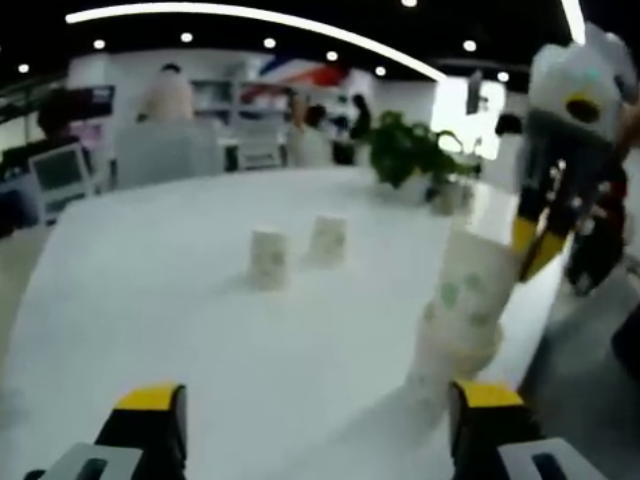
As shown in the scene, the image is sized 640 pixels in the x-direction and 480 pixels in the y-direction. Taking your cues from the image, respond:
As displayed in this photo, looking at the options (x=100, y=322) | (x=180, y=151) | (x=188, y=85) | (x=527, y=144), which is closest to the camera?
(x=527, y=144)

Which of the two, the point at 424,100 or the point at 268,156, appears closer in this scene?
the point at 268,156

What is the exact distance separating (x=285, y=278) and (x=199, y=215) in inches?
14.88

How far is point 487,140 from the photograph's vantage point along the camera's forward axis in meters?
4.465

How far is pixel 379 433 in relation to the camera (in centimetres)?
20.3

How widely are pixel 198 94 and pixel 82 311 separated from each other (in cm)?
505.2

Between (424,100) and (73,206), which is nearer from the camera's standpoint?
(73,206)

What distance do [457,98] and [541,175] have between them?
591.9 centimetres

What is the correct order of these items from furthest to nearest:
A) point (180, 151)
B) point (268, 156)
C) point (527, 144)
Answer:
point (268, 156), point (180, 151), point (527, 144)

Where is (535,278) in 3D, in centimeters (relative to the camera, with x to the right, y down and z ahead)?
(48.5, 7.5, 50.5)

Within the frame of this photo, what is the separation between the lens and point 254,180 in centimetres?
106.5

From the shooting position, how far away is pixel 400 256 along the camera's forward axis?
0.545 m

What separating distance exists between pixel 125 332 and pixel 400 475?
33.2 centimetres

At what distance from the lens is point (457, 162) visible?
2.696 feet

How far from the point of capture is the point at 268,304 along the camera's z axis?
369 millimetres

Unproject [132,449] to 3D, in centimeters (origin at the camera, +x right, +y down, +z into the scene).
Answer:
(-5.7, 6.2, 5.5)

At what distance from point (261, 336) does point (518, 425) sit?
0.932ft

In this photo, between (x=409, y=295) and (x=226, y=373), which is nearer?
(x=226, y=373)

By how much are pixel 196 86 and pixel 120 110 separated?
1391 millimetres

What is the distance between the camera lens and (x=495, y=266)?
16.6 centimetres

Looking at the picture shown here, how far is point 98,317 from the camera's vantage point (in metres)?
0.289

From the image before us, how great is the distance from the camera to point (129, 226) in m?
0.580

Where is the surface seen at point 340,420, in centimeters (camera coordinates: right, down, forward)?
(2.0, 15.7, 21.6)
